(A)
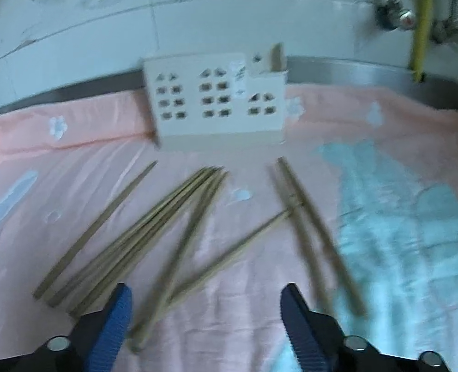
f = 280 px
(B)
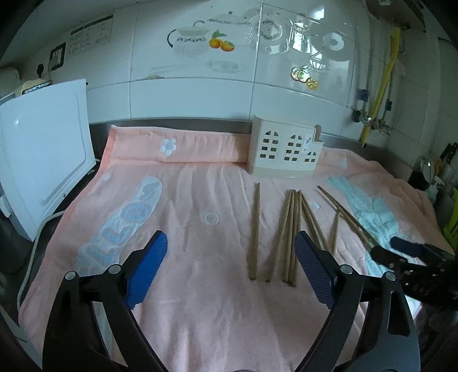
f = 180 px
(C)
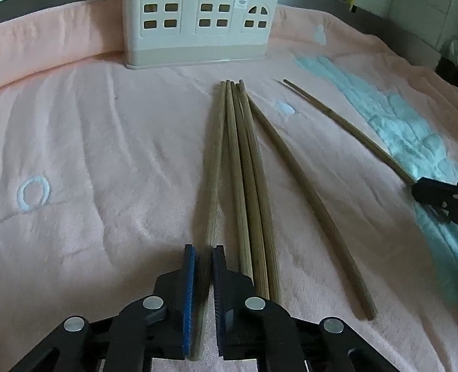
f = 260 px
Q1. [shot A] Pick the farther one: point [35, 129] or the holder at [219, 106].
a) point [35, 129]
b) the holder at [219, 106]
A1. a

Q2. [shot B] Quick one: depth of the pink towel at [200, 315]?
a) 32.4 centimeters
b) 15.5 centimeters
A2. b

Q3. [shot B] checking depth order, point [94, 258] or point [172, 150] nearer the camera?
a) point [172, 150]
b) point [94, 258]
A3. b

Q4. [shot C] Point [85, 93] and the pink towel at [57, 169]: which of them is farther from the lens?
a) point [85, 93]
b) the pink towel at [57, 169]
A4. a

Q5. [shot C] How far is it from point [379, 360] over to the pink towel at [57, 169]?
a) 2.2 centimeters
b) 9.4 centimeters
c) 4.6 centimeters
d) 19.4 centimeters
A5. d

